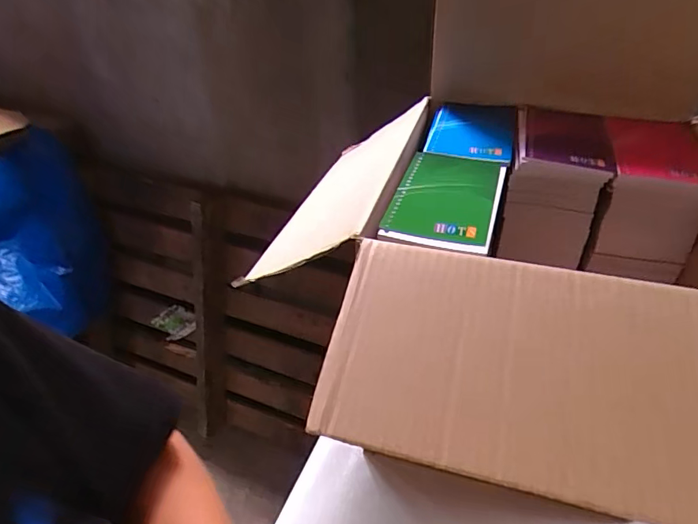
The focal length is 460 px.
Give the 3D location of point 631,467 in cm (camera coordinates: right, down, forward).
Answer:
(14.3, 10.4, 23.5)

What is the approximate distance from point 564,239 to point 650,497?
0.898 feet

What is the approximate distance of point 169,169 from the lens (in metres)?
1.213

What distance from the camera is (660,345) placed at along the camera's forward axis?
0.267m

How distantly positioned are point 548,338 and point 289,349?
3.351ft

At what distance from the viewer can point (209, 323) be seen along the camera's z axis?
1312 mm

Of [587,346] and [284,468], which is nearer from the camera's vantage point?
[587,346]

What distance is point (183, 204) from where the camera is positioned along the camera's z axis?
1.205m

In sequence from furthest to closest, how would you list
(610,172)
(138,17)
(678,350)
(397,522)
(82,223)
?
(82,223), (138,17), (397,522), (610,172), (678,350)

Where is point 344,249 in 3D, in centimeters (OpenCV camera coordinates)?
(-1.1, -2.7, 101.2)

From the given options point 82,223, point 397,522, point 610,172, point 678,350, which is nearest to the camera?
point 678,350

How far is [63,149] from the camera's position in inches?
46.97

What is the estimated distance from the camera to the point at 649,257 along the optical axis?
1.417ft

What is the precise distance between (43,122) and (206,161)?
40.9 centimetres

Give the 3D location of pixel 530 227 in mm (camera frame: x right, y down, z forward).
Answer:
(181, -35, 458)

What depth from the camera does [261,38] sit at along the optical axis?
1001 millimetres

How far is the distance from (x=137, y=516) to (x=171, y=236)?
1.047 meters

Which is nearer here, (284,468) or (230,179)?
(230,179)

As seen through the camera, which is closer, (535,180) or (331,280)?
(535,180)

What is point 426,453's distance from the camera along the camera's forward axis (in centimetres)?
25.1

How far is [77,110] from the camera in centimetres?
116.9

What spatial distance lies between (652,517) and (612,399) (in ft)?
0.189

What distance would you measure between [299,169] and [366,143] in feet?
1.803
